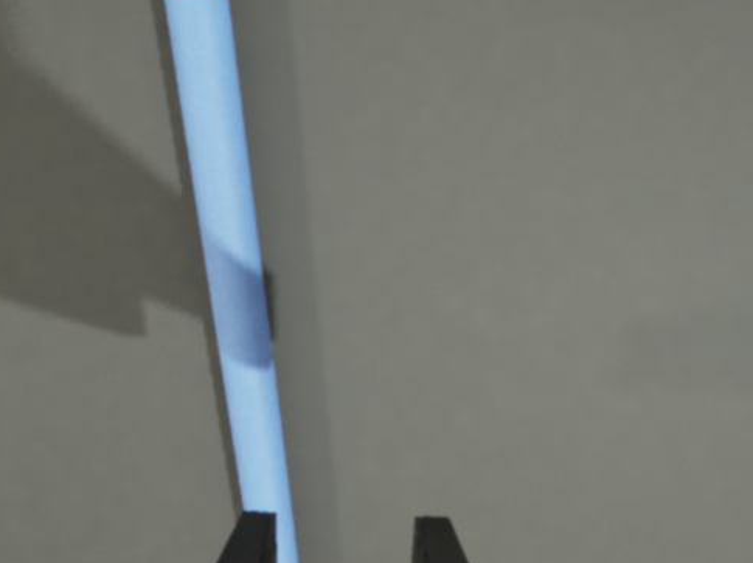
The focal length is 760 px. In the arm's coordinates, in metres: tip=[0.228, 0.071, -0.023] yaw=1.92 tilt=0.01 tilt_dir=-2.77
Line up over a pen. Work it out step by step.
Pen: pixel (229, 233)
Going straight down, the gripper lands at: (350, 386)
Error right in the picture ~ -0.018 m
Error up in the picture ~ 0.030 m
Picture right, in the arm's axes = (cos(yaw), sin(yaw)) = (cos(1.92), sin(1.92)) = (-0.342, 0.940)
Picture up, in the arm's axes = (-sin(yaw), cos(yaw)) = (-0.940, -0.342)
Move = error right * picture right + error up * picture up = -0.018 * (-0.342, 0.940) + 0.030 * (-0.940, -0.342) = (-0.022, -0.027) m
Target = tip + move = (0.228, 0.071) + (-0.022, -0.027) = (0.206, 0.044) m
Length of the move = sqrt((-0.022)**2 + (-0.027)**2) = 0.035 m
Lined up before moving (within 0.02 m)? 0.035 >= 0.02, so no
